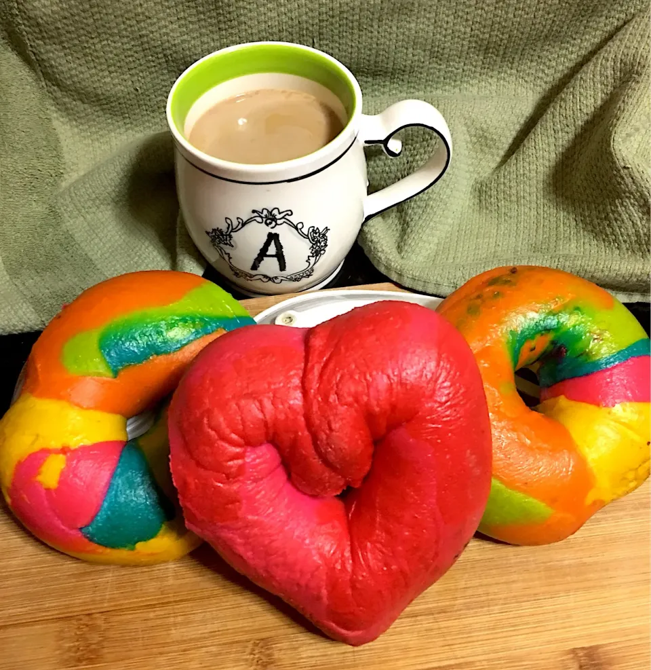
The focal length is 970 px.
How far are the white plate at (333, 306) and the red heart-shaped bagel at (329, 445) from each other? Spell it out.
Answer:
One hundred twenty-three millimetres
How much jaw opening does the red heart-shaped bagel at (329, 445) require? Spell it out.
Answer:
One hundred eleven millimetres
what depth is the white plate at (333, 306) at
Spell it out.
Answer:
Four hundred forty-five millimetres
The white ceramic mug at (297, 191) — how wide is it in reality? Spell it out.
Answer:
One hundred sixteen millimetres
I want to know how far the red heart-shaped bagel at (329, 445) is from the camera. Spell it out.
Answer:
Three hundred thirty-four millimetres
